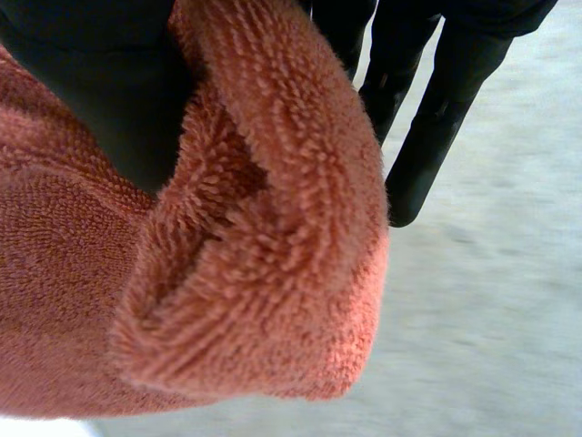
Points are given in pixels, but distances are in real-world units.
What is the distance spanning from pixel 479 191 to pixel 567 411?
31.3cm

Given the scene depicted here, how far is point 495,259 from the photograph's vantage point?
20.67 inches

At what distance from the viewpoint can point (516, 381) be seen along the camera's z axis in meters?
0.47

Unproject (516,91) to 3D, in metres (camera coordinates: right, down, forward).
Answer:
(0.402, -0.218, 0.625)

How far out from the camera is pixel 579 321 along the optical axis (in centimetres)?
48.9

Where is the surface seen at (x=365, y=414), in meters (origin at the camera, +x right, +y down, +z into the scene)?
(0.101, 0.260, 0.464)

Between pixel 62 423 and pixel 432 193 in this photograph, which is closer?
pixel 62 423

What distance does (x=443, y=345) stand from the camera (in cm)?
48.8

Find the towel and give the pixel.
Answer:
(246, 291)

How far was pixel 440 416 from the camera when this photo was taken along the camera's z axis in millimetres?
459

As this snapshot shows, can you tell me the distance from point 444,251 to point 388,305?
118 millimetres

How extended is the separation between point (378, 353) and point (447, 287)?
13.9cm

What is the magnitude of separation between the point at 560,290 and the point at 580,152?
23.9 cm

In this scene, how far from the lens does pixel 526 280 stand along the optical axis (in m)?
0.51

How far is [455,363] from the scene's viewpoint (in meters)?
0.48

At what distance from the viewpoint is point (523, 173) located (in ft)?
1.87
